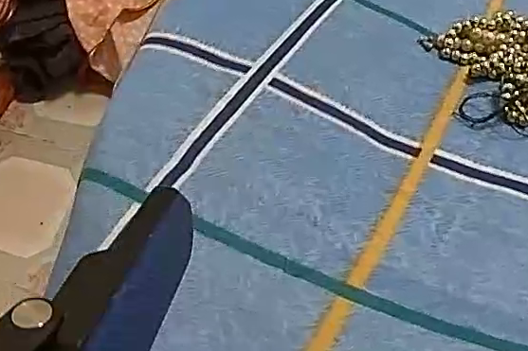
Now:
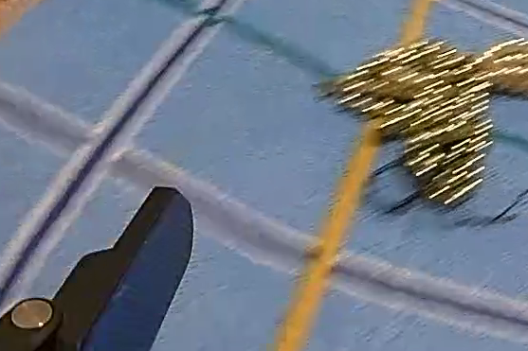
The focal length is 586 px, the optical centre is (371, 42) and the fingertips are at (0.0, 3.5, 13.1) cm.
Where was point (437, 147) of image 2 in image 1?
[511, 85]
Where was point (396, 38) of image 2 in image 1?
[481, 12]
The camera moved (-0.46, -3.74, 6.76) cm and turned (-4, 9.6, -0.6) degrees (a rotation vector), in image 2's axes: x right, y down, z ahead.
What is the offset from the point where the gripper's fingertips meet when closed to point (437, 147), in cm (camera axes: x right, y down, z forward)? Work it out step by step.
In image 1: (511, 85)
Lens distortion: small
Without the rotation = (511, 85) rotated by (4, -9.6, 0.6) degrees = (410, 44)
Parallax in y = 44 - 147 = -103 px
Pixels from centre = 44 - 42 = 2 px
Depth = (focal length × move down - pixels from centre × move ahead) / parallax = (586 × (-3.74) - 2 × 6.76) / (-103) = (-2191.64 - 13.52) / (-103) = -2205.16 / (-103) = 21.4 cm
Right of the camera = (x - centre x) × depth / focal length = (437 - 371) × 21.4 / 586 = 2.4 cm
Down from the camera = (y - centre y) × depth / focal length = (147 - 42) × 21.4 / 586 = 3.8 cm
Offset = (right, down, depth) - fingertips = (2.4, 3.8, 21.4) - (0.0, 3.5, 13.1) = (2.4, 0.3, 8.3) cm
Is that point where the fingertips would close? no
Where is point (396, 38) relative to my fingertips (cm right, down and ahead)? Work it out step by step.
In image 1: (481, 12)
Lens distortion: small
Without the rotation = (481, 12) rotated by (4, -9.6, 0.6) degrees = (382, -28)
Parallax in y = -28 - 38 = -66 px
Pixels from centre = -28 - 42 = -70 px
Depth = (focal length × move down - pixels from centre × move ahead) / parallax = (586 × (-3.74) - (-70) × 6.76) / (-66) = (-2191.64 - (-473.2)) / (-66) = -1718.44 / (-66) = 26.0 cm
Right of the camera = (x - centre x) × depth / focal length = (396 - 371) × 26.0 / 586 = 1.1 cm
Down from the camera = (y - centre y) × depth / focal length = (38 - 42) × 26.0 / 586 = -0.2 cm
Offset = (right, down, depth) - fingertips = (1.1, -0.2, 26.0) - (0.0, 3.5, 13.1) = (1.1, -3.7, 12.9) cm
Is that point where the fingertips would close? no
